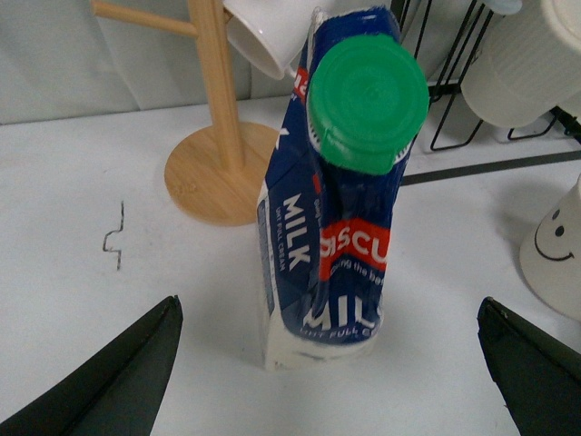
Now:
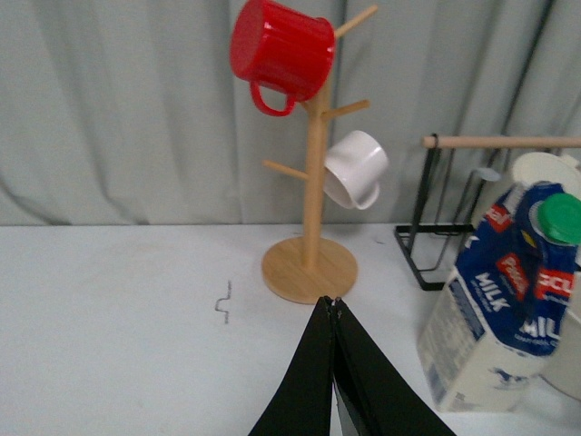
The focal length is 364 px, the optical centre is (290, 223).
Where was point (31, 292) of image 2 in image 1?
out of view
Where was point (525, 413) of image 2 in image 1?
hidden
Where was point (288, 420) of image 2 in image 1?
on the gripper
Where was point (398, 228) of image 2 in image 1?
hidden
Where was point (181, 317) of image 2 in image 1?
[52, 268]
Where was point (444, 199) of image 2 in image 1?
[419, 50]
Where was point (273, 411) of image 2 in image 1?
on the gripper
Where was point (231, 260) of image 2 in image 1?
[124, 169]
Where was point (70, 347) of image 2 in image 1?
out of view
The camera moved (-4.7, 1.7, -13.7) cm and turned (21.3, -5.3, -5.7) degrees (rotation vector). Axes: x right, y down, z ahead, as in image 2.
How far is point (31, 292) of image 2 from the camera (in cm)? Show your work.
Same point in image 1: out of view, so can't triangulate
Estimated depth ≈ 43.7 cm
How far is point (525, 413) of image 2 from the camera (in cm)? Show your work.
Same point in image 1: hidden, so can't triangulate
Estimated depth ≈ 31.9 cm
